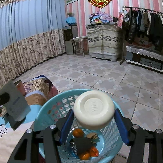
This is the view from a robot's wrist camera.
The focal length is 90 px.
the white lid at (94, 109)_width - 5.7 centimetres
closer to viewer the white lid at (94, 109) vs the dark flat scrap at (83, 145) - the white lid
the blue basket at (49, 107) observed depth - 24.4 centimetres
